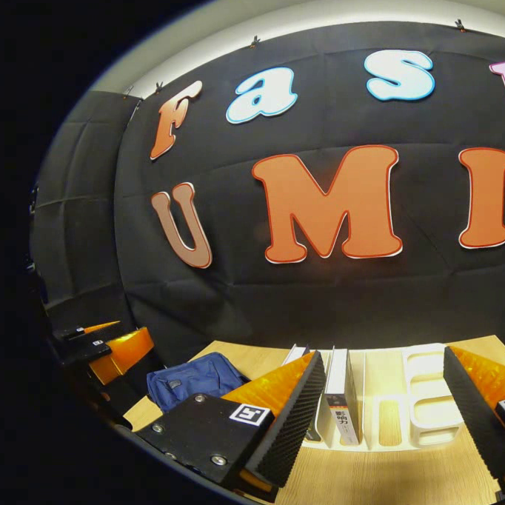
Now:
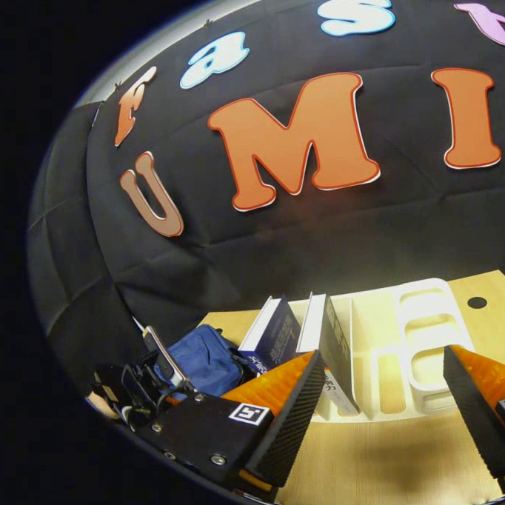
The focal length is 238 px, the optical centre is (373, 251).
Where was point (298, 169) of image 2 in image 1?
[330, 235]
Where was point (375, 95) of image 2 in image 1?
[408, 172]
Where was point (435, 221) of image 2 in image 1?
[443, 292]
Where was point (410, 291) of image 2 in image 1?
[418, 352]
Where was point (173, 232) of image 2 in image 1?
[199, 265]
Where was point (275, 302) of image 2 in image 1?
[300, 350]
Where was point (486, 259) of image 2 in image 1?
[484, 328]
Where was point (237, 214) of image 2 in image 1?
[267, 263]
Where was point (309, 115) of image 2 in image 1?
[348, 186]
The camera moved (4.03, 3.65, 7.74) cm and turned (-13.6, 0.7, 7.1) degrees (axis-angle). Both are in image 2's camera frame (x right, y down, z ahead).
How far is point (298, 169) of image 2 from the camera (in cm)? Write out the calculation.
In image 1: (330, 235)
Lens distortion: too large to triangulate
Depth by eye ≈ 48.7 cm
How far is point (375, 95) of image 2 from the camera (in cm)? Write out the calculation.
In image 1: (408, 172)
Lens distortion: too large to triangulate
Depth by eye ≈ 40.6 cm
